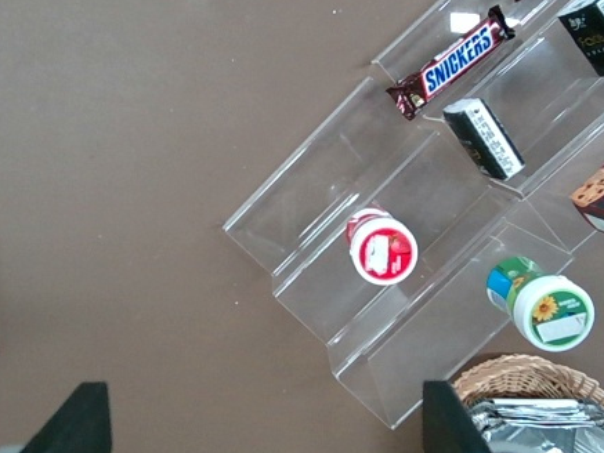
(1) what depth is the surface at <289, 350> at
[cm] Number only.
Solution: 64
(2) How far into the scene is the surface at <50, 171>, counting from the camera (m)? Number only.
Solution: 0.60
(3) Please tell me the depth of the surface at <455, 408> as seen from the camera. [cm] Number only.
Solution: 13
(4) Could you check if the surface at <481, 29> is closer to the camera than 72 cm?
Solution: yes
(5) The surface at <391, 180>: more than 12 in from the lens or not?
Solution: yes
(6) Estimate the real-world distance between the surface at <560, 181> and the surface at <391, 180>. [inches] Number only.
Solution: 7
